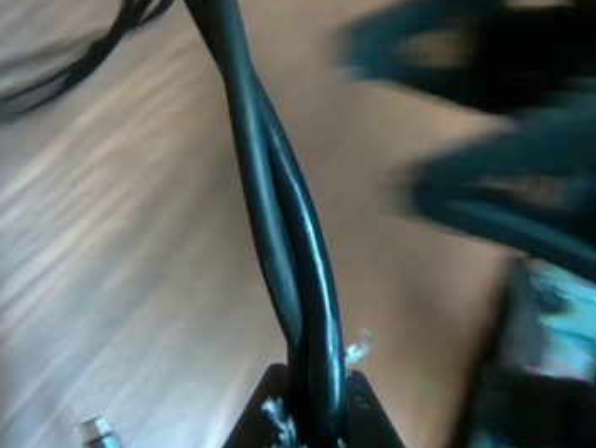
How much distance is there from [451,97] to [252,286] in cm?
18.0

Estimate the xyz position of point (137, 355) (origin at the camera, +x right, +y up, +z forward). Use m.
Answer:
(-0.083, -0.069, 0.294)

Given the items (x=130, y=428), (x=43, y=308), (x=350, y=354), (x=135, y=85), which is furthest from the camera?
(x=350, y=354)

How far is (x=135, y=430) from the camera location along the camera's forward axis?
0.290 meters

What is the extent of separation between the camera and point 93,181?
0.950 feet

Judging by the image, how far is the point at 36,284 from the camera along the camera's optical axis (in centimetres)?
26.7

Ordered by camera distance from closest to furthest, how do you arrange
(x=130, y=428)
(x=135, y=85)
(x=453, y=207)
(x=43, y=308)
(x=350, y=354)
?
(x=453, y=207) → (x=43, y=308) → (x=130, y=428) → (x=135, y=85) → (x=350, y=354)

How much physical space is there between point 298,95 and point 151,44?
0.361 ft

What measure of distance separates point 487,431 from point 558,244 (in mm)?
344

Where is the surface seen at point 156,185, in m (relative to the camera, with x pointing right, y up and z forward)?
(-0.079, 0.022, 0.311)

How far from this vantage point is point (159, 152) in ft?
1.034

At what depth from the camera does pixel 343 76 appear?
0.420 m

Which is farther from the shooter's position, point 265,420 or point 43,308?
point 43,308

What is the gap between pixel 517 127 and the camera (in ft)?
0.423

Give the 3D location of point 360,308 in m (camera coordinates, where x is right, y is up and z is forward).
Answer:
(0.046, -0.061, 0.401)

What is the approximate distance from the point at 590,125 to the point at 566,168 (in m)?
0.011

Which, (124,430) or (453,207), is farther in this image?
(124,430)

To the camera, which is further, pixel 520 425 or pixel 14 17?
pixel 520 425

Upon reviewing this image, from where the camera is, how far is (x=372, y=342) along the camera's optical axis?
40.4 cm

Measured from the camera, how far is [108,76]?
0.300 meters

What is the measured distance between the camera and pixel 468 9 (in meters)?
0.198

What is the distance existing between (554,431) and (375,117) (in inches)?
10.52

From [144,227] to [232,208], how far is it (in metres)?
0.058
